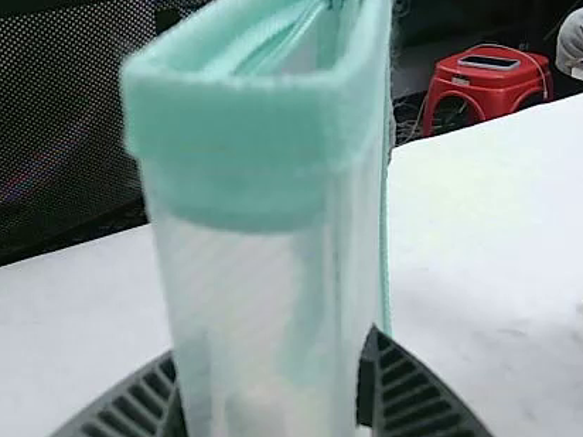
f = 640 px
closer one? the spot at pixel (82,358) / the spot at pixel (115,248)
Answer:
The spot at pixel (82,358)
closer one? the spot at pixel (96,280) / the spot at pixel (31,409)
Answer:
The spot at pixel (31,409)
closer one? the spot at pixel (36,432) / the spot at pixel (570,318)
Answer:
The spot at pixel (36,432)
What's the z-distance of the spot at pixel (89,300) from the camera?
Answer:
~414 mm
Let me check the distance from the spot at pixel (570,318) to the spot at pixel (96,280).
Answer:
~301 mm
